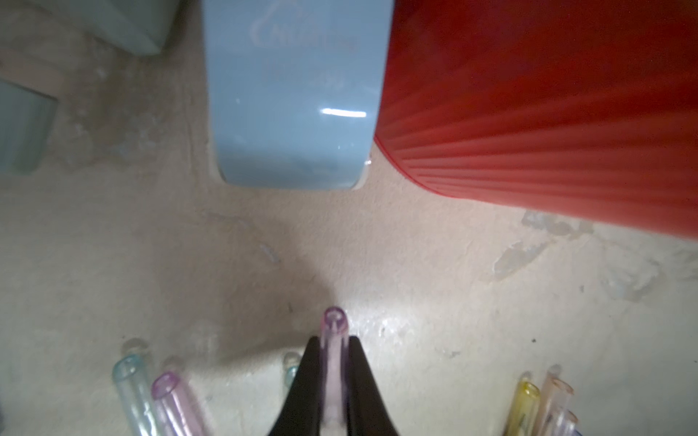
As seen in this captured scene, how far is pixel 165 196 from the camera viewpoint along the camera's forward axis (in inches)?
3.28

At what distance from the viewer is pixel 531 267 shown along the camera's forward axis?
4.86 inches

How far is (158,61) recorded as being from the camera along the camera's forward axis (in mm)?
78

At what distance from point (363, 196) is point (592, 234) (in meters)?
0.130

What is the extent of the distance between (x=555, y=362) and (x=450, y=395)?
2.65 inches

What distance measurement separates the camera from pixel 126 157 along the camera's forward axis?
79mm

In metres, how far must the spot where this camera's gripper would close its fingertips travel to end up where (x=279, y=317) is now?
0.026

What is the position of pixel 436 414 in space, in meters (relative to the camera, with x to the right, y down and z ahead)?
(0.049, 0.095, 0.122)

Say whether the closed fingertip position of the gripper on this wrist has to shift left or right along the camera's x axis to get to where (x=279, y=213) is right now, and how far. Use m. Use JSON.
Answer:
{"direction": "left", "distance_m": 0.022}

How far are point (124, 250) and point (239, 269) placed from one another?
0.037 meters

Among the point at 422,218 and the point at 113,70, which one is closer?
the point at 113,70

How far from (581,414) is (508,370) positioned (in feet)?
0.225

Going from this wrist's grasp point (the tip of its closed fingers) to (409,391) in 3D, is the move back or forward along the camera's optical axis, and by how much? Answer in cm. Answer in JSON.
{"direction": "forward", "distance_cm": 2.1}

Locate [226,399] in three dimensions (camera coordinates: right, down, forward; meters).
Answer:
(-0.044, 0.070, 0.097)

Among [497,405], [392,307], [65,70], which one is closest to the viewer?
[65,70]

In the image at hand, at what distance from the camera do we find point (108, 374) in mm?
87

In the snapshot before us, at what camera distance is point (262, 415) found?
0.101 metres

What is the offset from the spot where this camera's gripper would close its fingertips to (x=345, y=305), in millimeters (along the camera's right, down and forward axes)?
(3, -13, 8)

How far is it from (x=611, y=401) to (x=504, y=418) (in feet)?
0.266

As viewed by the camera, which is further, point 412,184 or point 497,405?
point 497,405

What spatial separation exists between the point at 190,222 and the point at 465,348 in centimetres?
13.4

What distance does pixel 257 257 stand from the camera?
0.304 feet

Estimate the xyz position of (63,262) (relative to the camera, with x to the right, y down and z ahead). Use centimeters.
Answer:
(-9.0, 1.6, 7.9)

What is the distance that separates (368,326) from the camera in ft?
0.351

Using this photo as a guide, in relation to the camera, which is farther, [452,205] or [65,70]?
[452,205]

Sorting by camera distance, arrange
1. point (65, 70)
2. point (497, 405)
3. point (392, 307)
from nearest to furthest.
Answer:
point (65, 70) → point (392, 307) → point (497, 405)

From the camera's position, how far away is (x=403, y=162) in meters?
0.091
